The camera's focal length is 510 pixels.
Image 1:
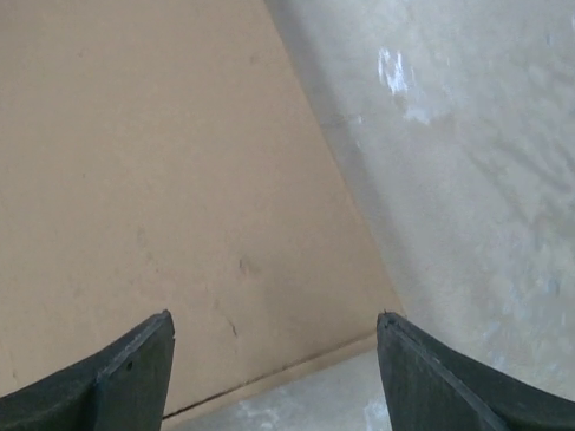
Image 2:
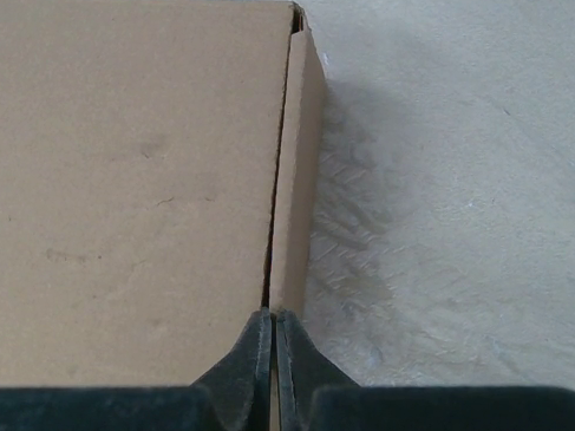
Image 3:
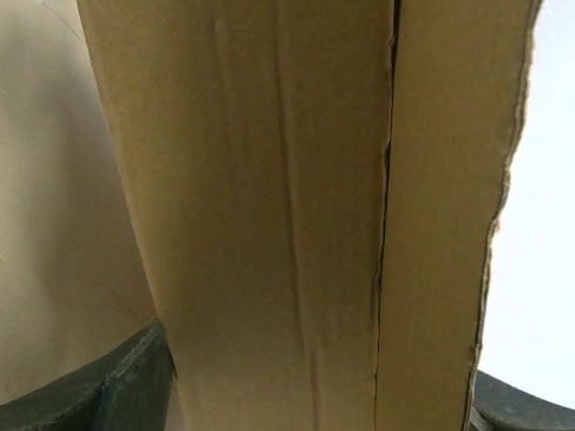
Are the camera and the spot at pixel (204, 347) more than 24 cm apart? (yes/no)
No
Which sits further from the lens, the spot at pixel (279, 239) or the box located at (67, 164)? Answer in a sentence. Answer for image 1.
When the box located at (67, 164) and the spot at pixel (279, 239) are compared by camera distance, the farther is the box located at (67, 164).
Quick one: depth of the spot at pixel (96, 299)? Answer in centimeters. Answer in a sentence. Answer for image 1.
The photo places the spot at pixel (96, 299) at a depth of 21.4 cm.
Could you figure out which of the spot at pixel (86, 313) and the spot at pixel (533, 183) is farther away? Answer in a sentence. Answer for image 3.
Depth comparison of the spot at pixel (86, 313) and the spot at pixel (533, 183): the farther is the spot at pixel (533, 183).
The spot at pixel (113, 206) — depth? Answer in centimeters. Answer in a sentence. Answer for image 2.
The spot at pixel (113, 206) has a depth from the camera of 16.2 cm.
